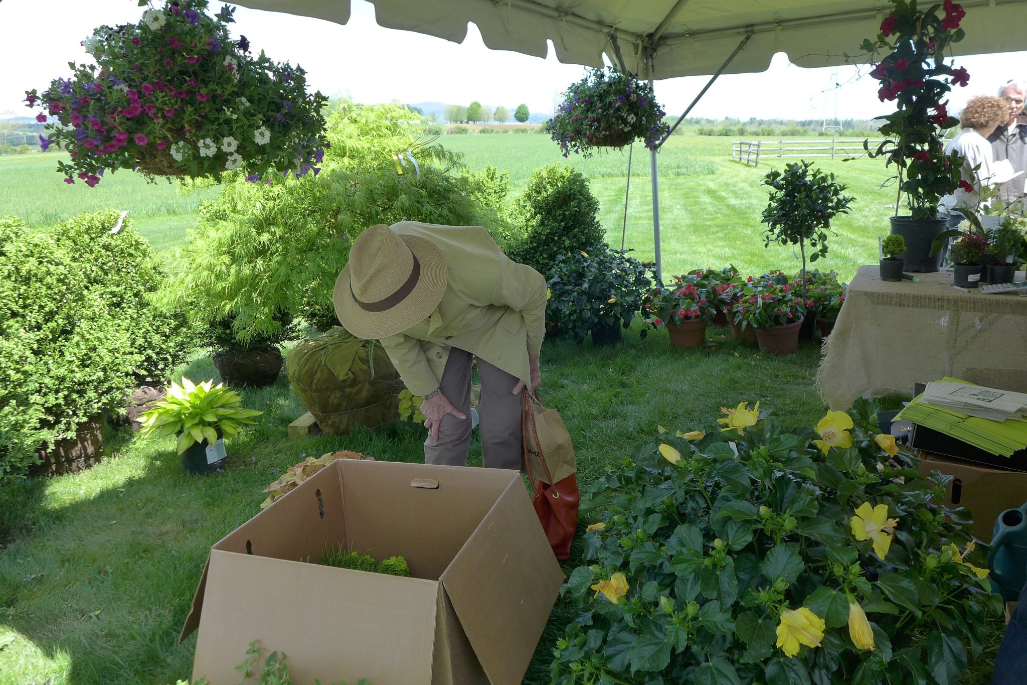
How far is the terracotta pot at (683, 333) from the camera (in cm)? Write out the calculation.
Edges: (665, 325), (706, 325)
True size ~ 34.3 cm
Size in the image = 706 - 665 = 41 px
Focal length ~ 640 px
Distance = focal length * true size / size in the image = 640 * 34.3 / 41 = 535.4 cm
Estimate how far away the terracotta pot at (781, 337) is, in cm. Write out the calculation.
Edges: (754, 331), (802, 322)
True size ~ 38.2 cm
Size in the image = sqrt((802 - 754)**2 + (331 - 322)**2) = 49 px
Distance = focal length * true size / size in the image = 640 * 38.2 / 49 = 498.9 cm
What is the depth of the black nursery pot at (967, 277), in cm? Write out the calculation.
Edges: (953, 276), (981, 276)
True size ~ 13.8 cm
Size in the image = 981 - 953 = 28 px
Distance = focal length * true size / size in the image = 640 * 13.8 / 28 = 315.4 cm
